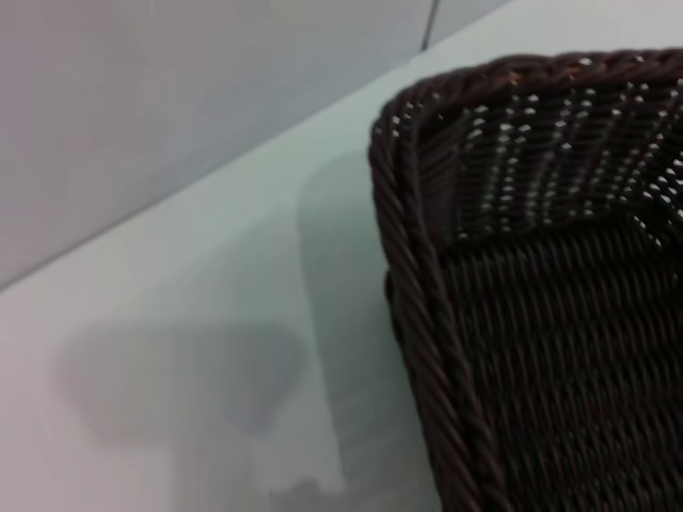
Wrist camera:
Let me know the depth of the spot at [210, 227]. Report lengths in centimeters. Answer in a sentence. From where the picture was taken, the spot at [210, 227] is about 38.8 cm away.
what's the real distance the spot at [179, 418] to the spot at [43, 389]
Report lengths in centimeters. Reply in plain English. Straight-line distance, the spot at [179, 418] to the spot at [43, 389]: 7.3 cm.
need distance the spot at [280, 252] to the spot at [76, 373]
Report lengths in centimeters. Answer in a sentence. Between the spot at [280, 252] and the spot at [76, 373], the distance is 13.1 cm.
